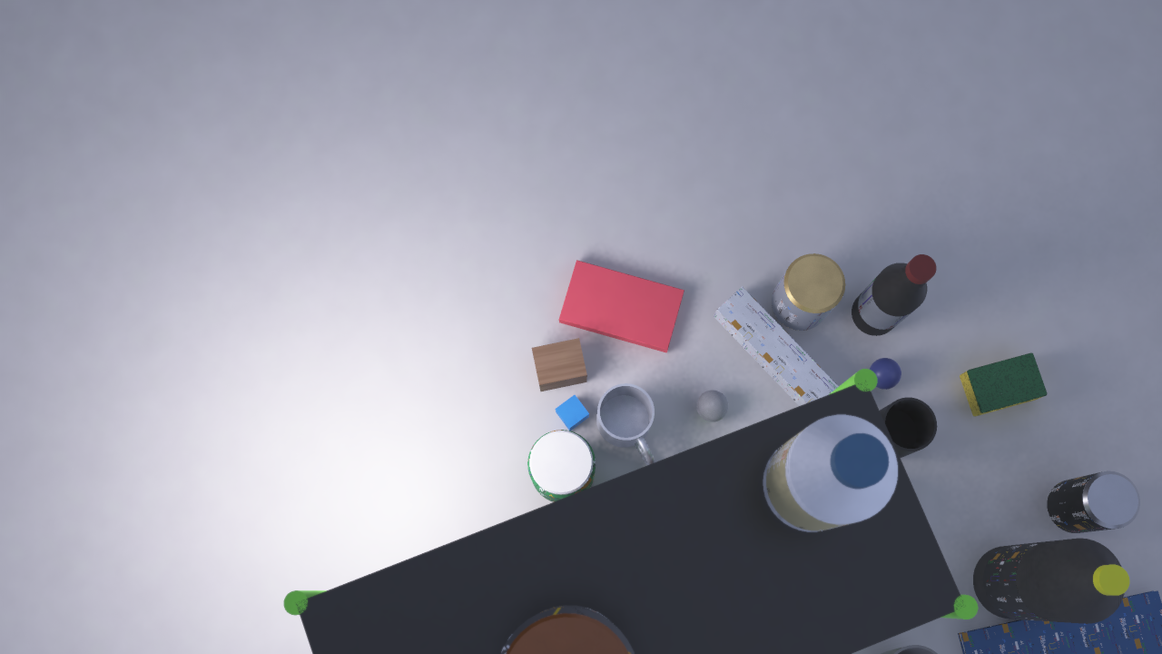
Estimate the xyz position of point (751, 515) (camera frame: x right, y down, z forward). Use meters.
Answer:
(0.115, 0.127, 0.842)

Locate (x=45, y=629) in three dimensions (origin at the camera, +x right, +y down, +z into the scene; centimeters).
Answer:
(-65.3, 36.8, 152.3)

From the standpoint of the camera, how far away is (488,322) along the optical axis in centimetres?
160.2

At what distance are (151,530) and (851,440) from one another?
1111 mm

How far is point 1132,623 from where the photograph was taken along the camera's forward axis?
1511 mm

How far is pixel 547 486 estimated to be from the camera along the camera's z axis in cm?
144.2

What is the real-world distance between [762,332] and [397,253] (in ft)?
1.575

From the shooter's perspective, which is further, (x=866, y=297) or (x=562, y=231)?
(x=562, y=231)

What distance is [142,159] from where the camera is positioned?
5.406ft

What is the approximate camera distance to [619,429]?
156.9 cm

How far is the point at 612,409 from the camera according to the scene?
1.575 m

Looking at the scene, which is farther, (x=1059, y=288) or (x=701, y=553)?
(x=1059, y=288)

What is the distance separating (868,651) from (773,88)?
0.735 metres

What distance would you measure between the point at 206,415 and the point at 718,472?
924 mm

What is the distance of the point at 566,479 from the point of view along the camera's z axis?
4.737 feet

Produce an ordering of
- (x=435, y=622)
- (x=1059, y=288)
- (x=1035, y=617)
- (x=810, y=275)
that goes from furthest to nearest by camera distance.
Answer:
(x=1059, y=288)
(x=810, y=275)
(x=1035, y=617)
(x=435, y=622)

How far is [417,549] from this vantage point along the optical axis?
1543 mm
